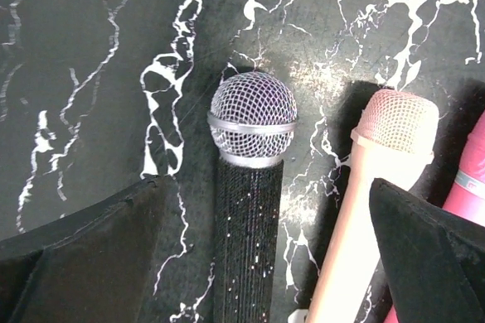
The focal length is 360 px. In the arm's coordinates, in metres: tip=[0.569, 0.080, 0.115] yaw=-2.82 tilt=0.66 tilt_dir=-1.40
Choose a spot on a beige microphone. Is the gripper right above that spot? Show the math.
Beige microphone: pixel (394, 132)
Spot straight below the gripper: (258, 156)
Error right in the picture ≈ 0.076 m
Error up in the picture ≈ 0.012 m
Picture right, in the arm's axes = (cos(yaw), sin(yaw)) = (cos(-2.82), sin(-2.82)) = (-0.949, -0.316)
Picture up, in the arm's axes = (-sin(yaw), cos(yaw)) = (0.316, -0.949)
Move = error right × picture right + error up × picture up = 0.076 × (-0.949, -0.316) + 0.012 × (0.316, -0.949) = (-0.068, -0.035) m
Target = tip + move = (0.569, 0.080) + (-0.068, -0.035) = (0.501, 0.045) m
Distance to move = √((-0.068)² + (-0.035)²) = 0.076 m
Lined up (within 0.02 m)? 0.076 ≥ 0.02, so no
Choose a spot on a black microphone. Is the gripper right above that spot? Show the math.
Black microphone: pixel (253, 115)
Spot straight below the gripper: (258, 156)
Error right in the picture ≈ -0.003 m
Error up in the picture ≈ 0.023 m
Picture right, in the arm's axes = (cos(yaw), sin(yaw)) = (cos(-2.82), sin(-2.82)) = (-0.949, -0.316)
Picture up, in the arm's axes = (-sin(yaw), cos(yaw)) = (0.316, -0.949)
Move = error right × picture right + error up × picture up = -0.003 × (-0.949, -0.316) + 0.023 × (0.316, -0.949) = (0.010, -0.021) m
Target = tip + move = (0.569, 0.080) + (0.010, -0.021) = (0.579, 0.059) m
Distance to move = √(0.010² + (-0.021)²) = 0.023 m
Lined up (within 0.02 m)? 0.023 ≥ 0.02, so no
